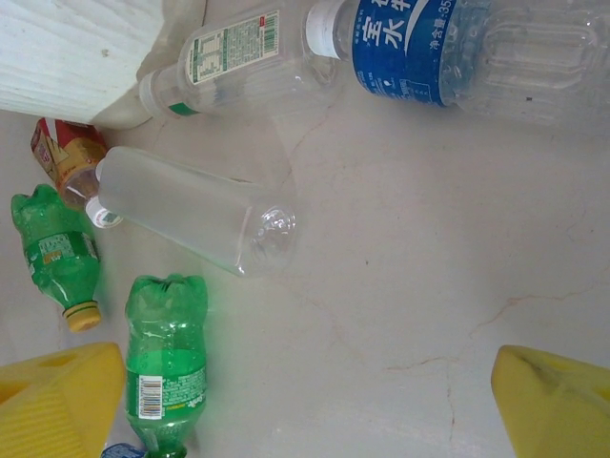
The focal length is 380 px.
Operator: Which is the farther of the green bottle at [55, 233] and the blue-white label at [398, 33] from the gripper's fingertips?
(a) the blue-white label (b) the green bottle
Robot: (b)
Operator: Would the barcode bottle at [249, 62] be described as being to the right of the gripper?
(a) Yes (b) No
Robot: (b)
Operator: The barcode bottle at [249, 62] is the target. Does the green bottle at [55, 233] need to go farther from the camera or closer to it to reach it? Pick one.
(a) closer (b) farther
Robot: (a)
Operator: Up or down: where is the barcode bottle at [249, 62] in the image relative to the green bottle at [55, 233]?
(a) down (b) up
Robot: (b)
